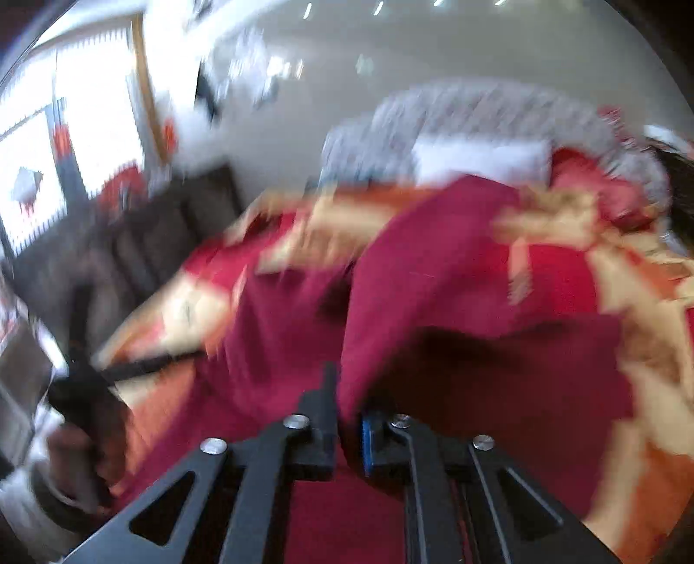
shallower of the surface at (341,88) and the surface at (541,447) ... surface at (541,447)
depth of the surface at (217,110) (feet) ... 4.3
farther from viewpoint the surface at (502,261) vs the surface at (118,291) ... surface at (118,291)
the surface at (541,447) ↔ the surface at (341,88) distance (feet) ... 4.5
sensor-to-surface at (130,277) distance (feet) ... 5.5
